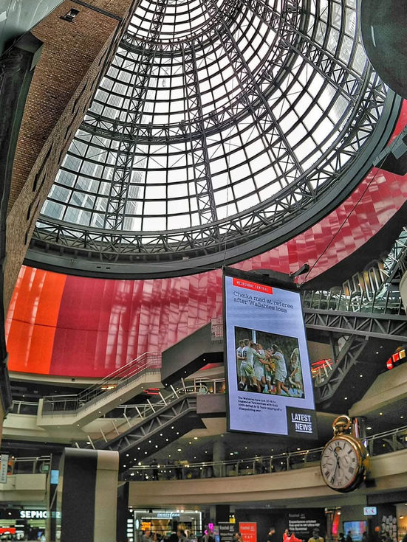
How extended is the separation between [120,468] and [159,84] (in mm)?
36007

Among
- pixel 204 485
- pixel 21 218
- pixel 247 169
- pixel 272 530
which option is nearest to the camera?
pixel 21 218

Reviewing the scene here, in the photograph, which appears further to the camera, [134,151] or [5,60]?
[134,151]

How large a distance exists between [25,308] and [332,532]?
95.8 feet

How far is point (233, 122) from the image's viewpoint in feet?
155

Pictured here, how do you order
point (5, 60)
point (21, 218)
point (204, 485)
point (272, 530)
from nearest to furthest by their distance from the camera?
point (5, 60)
point (21, 218)
point (272, 530)
point (204, 485)

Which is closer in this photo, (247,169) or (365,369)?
(365,369)

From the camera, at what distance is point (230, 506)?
118ft

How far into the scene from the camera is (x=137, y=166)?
50504mm

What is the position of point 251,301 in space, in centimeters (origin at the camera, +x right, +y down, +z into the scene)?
(241, 151, 2516)

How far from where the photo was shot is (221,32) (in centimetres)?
4790

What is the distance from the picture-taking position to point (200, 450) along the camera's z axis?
4399cm

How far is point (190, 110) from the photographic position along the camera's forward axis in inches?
1935

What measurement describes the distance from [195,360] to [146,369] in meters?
4.70

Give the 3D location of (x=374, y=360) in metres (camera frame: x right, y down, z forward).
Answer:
(8.96, 4.71, 26.19)

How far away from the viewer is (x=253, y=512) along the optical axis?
3273 cm

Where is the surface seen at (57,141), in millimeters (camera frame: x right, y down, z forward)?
(-5415, -4819, 18719)

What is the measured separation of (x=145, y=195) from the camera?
50205 millimetres

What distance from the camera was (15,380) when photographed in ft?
142

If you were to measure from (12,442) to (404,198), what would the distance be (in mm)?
35616

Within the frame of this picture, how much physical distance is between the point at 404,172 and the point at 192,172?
86.1ft

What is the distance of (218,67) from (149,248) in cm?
1872

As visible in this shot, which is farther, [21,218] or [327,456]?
[327,456]
